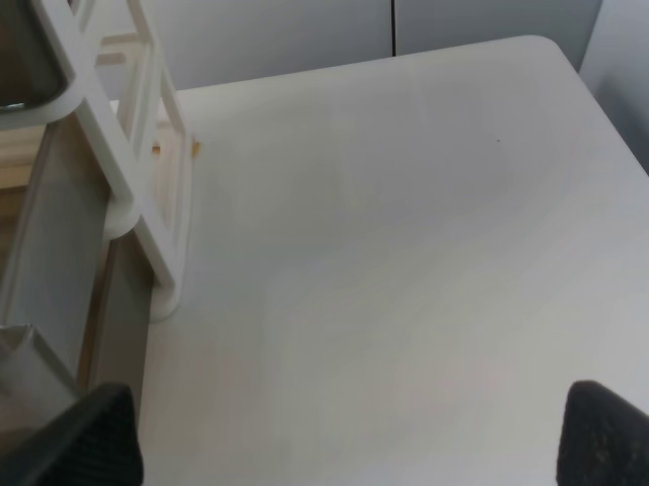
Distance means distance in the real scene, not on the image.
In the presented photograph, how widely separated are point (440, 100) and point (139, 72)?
0.28 metres

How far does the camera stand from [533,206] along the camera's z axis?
48.8cm

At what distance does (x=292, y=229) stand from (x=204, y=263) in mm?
74

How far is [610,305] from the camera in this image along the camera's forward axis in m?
0.42

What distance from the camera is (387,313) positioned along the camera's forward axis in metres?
0.43

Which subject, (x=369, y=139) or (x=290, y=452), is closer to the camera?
(x=290, y=452)

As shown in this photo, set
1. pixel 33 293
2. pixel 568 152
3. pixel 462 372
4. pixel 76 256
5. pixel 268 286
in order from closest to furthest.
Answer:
pixel 33 293 → pixel 76 256 → pixel 462 372 → pixel 268 286 → pixel 568 152

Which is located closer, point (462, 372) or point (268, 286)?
point (462, 372)

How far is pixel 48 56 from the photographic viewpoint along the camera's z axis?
0.31 m

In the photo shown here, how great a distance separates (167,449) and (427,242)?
235 millimetres

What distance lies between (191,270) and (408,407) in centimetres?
19.6

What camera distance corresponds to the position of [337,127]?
573mm

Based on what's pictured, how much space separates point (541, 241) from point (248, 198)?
0.24m

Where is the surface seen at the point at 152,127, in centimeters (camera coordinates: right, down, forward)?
(-12.7, -8.6, 45.4)

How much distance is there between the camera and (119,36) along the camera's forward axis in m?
0.51

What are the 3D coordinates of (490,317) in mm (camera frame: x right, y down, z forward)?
(112, 50, 425)

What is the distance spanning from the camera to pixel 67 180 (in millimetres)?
331

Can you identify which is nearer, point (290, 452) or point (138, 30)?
point (290, 452)

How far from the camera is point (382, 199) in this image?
508 millimetres

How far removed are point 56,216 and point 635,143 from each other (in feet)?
1.99

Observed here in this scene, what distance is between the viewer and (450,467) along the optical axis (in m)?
0.36

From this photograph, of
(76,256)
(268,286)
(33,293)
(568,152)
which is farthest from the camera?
(568,152)

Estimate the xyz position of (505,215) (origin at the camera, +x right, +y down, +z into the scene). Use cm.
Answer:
(14.0, -2.3, 48.5)
